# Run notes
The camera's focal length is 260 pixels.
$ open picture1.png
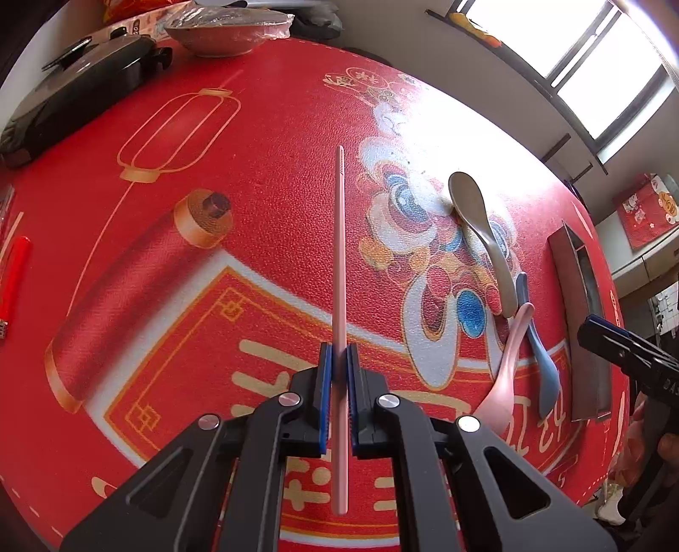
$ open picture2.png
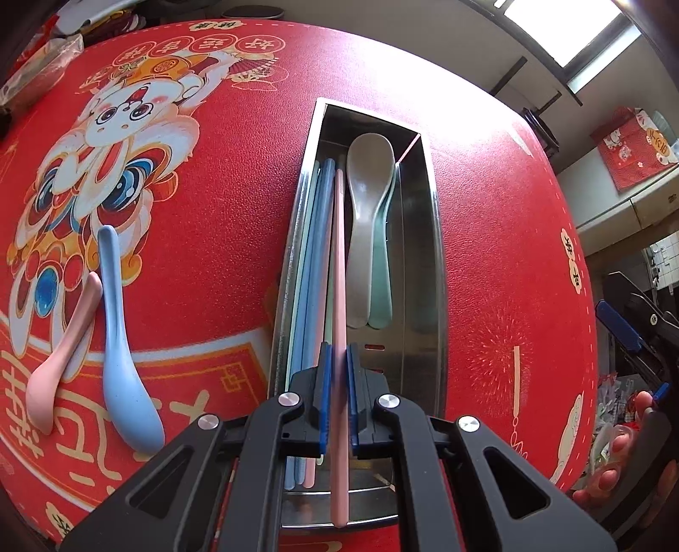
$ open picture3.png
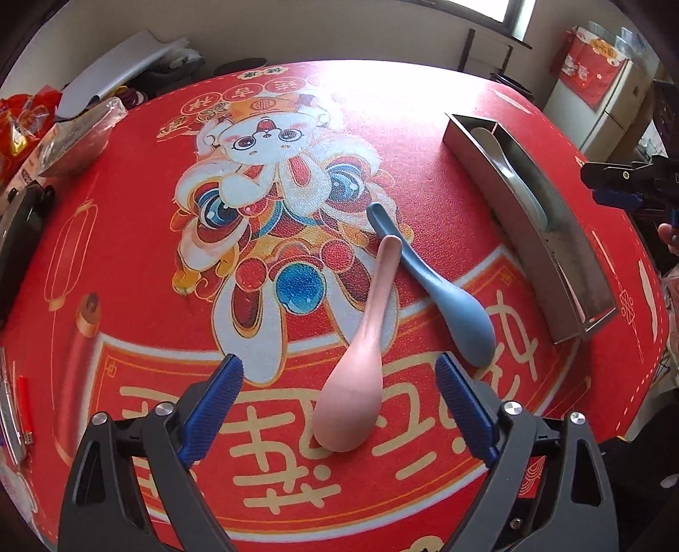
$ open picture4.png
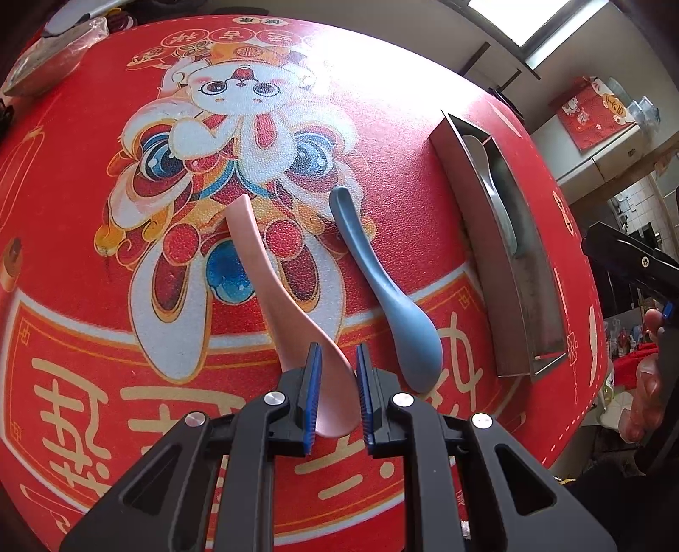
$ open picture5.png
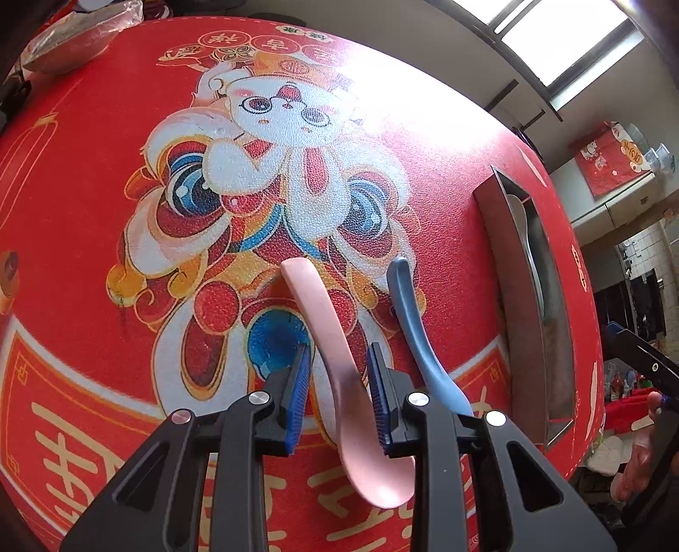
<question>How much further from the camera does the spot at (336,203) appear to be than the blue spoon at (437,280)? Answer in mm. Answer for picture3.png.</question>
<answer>41</answer>
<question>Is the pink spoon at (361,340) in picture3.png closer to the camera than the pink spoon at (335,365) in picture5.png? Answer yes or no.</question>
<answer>no</answer>
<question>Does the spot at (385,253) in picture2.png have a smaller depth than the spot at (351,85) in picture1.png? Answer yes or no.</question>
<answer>yes</answer>
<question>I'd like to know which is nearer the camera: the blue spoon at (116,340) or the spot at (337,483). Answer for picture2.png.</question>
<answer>spot at (337,483)</answer>
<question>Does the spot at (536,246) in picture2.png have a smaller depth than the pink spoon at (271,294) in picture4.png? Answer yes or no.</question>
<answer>no</answer>
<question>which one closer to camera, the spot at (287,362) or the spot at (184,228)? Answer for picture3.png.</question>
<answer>spot at (287,362)</answer>
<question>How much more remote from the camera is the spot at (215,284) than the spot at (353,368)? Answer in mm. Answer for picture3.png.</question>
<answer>36</answer>
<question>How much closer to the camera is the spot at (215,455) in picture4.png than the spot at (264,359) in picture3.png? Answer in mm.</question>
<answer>96</answer>
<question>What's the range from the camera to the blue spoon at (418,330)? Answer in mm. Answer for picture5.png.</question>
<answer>153</answer>
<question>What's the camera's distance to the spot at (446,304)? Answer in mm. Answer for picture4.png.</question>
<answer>189</answer>
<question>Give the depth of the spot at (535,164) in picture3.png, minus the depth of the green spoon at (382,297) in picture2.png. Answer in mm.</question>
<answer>58</answer>
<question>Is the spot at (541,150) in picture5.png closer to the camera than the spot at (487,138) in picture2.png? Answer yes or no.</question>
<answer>no</answer>
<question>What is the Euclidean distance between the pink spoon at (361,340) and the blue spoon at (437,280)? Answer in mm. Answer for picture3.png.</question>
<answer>70</answer>
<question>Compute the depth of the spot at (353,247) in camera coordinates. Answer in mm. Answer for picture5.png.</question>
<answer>164</answer>
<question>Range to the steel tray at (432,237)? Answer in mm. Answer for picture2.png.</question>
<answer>159</answer>
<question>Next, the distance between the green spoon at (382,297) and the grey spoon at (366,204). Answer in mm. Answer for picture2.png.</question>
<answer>65</answer>
